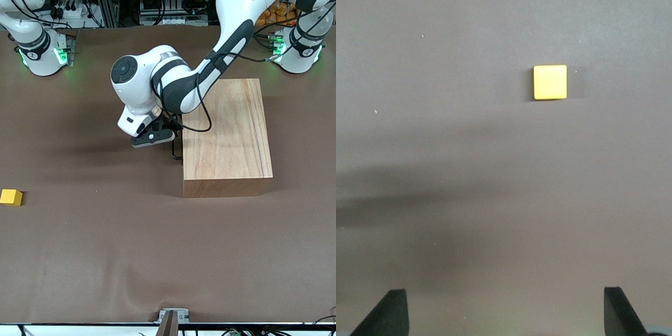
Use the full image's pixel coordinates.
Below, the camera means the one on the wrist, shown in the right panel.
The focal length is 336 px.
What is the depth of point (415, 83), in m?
0.554
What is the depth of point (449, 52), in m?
0.540
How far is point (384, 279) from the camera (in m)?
0.659
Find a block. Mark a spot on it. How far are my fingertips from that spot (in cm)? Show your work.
Where the fingertips would meet: pixel (505, 293), depth ≈ 16.4 cm
Block: pixel (549, 82), depth ≈ 51.4 cm
Ahead = object depth − fingertip depth = 51.4 − 16.4 = 35.0 cm
Right of the fingertips ≈ 4.4 cm
Down from the fingertips ≈ -19.7 cm
Distance = √(ahead² + right² + down²) = √(35.0² + 4.4² + (-19.7)²) = 40.4 cm
